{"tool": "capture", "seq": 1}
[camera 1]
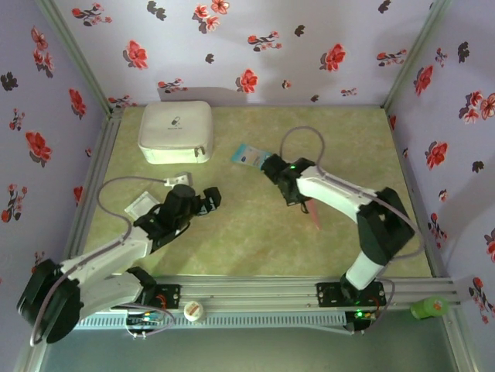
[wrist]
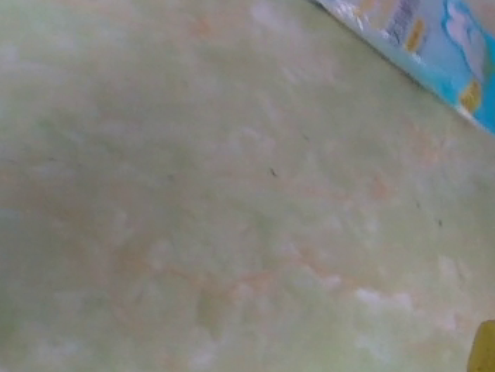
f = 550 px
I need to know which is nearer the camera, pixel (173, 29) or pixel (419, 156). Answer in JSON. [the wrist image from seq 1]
{"estimate": "pixel (173, 29)"}
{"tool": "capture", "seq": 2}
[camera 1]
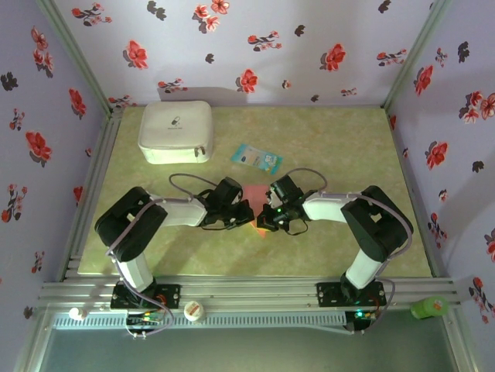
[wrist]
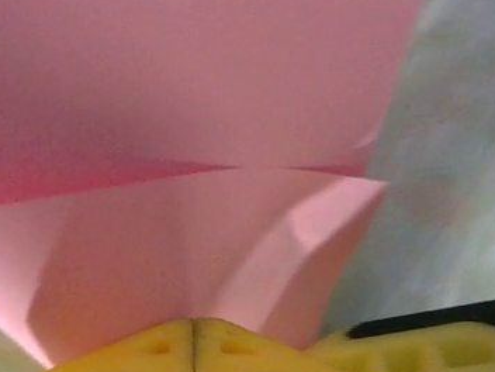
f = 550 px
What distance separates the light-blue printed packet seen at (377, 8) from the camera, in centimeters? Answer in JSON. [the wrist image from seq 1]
{"estimate_cm": 31.1}
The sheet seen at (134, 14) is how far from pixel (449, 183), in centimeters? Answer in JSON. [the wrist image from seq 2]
{"estimate_cm": 11.9}
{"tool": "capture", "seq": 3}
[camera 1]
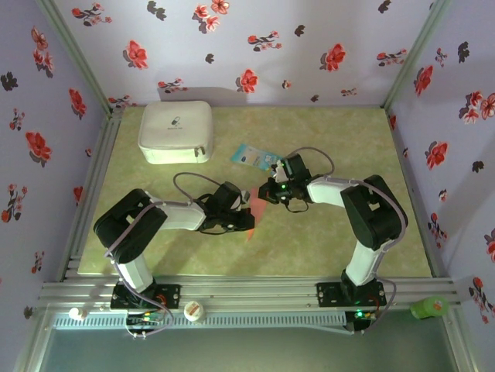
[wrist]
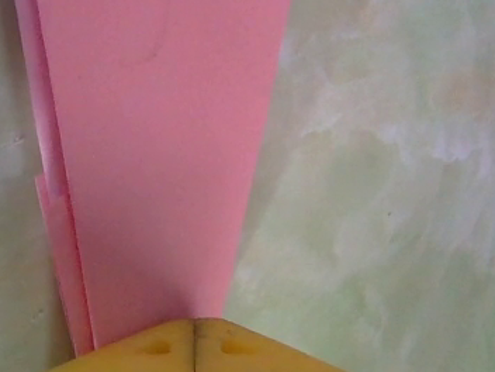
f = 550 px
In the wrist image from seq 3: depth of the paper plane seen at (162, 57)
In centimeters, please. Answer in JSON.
{"estimate_cm": 7.6}
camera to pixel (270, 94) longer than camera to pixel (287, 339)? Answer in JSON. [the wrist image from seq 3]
{"estimate": false}
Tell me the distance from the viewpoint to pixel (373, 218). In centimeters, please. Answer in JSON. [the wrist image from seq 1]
{"estimate_cm": 28.6}
